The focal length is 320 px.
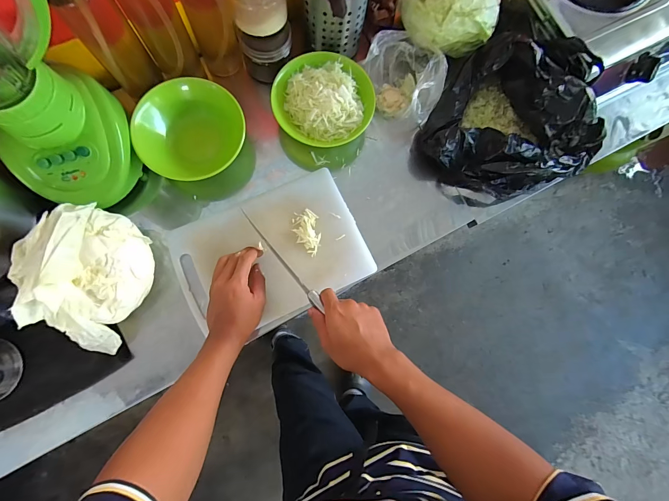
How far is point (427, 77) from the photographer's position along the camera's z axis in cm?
52.1

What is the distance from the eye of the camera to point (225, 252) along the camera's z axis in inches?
21.28

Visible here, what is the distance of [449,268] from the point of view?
4.427 feet

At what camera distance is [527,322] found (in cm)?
134.4

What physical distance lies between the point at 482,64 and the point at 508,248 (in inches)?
40.02

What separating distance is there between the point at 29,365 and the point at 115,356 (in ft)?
0.426

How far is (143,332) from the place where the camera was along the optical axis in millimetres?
521

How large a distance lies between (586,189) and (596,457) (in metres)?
1.112

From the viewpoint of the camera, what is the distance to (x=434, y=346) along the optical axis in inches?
51.40

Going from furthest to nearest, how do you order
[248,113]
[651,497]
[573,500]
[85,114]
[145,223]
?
1. [651,497]
2. [145,223]
3. [248,113]
4. [85,114]
5. [573,500]

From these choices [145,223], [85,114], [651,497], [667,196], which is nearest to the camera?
[85,114]

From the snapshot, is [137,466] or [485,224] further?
[485,224]

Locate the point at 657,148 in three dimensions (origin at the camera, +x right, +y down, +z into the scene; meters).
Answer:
(1.408, -0.448, 1.385)

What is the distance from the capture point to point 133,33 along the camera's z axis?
447 mm

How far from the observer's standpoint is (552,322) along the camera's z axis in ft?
4.412

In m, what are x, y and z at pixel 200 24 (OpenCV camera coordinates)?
(-0.206, -0.346, 0.486)

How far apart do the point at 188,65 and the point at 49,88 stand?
0.647ft

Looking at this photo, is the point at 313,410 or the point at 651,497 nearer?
the point at 313,410

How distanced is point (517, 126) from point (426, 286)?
84.1 centimetres

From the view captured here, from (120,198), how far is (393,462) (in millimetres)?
607

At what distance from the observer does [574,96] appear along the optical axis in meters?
0.499

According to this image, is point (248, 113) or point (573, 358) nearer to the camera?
point (248, 113)

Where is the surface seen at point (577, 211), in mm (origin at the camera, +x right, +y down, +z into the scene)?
(1079, -173, 1409)
